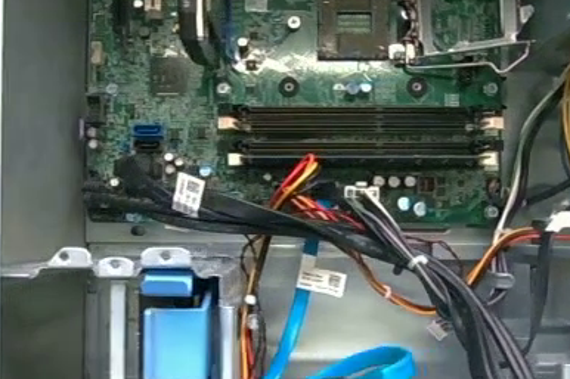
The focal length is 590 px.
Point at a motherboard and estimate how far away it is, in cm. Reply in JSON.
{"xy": [291, 8], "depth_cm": 34.7}
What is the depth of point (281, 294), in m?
0.356
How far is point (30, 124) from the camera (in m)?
0.266
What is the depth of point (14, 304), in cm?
26.2
